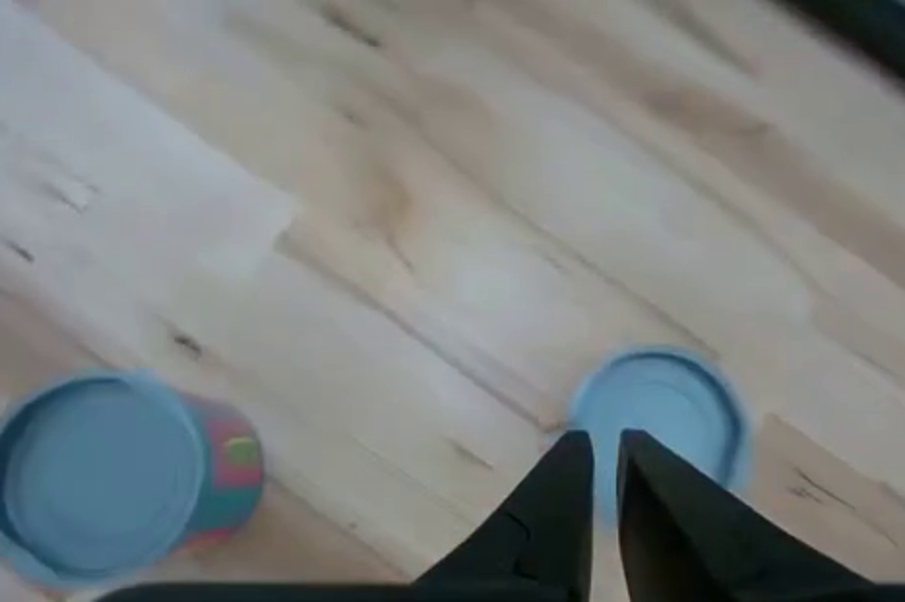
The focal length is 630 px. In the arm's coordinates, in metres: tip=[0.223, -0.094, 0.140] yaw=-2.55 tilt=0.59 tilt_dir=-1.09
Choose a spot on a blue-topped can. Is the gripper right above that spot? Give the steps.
Blue-topped can: pixel (109, 477)
Spot straight below the gripper: (543, 481)
Error right in the picture ~ -0.134 m
Error up in the picture ~ -0.002 m
Picture right, in the arm's axes = (cos(yaw), sin(yaw)) = (cos(-2.55), sin(-2.55)) = (-0.830, -0.558)
Picture up, in the arm's axes = (-sin(yaw), cos(yaw)) = (0.558, -0.830)
Move = error right * picture right + error up * picture up = -0.134 * (-0.830, -0.558) + (-0.002) * (0.558, -0.830) = (0.110, 0.076) m
New position = tip + move = (0.223, -0.094) + (0.110, 0.076) = (0.333, -0.018) m
Length of the move = sqrt(0.110**2 + 0.076**2) = 0.134 m
Lined up (within 0.02 m)? 0.134 >= 0.02, so no
